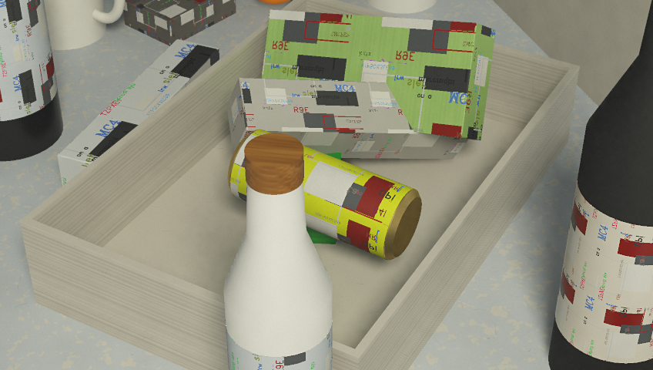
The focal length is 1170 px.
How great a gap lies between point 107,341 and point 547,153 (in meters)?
0.383

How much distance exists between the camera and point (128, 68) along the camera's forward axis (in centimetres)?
109.2

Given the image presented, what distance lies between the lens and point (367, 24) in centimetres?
93.8

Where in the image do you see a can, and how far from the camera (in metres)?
(347, 202), 0.804 metres

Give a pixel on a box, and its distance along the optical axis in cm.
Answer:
(333,119), 89.6 cm

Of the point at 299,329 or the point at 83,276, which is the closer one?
the point at 299,329

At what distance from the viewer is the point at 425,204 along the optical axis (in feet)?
3.035

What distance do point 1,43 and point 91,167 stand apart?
0.480ft

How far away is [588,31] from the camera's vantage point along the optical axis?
55.15 inches

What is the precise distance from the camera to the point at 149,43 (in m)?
1.130

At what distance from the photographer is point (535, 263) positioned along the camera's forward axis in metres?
0.874

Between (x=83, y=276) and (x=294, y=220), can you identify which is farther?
(x=83, y=276)

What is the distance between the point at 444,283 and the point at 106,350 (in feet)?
0.772

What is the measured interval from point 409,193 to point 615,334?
17.0 centimetres

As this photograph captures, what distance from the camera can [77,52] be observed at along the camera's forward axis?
3.664 ft

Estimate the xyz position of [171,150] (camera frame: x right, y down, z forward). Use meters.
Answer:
(-0.123, -0.027, 0.927)

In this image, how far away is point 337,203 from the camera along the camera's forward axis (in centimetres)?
80.6

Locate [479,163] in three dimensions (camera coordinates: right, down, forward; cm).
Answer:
(12.6, -1.8, 97.0)

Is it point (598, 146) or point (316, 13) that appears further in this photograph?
point (316, 13)
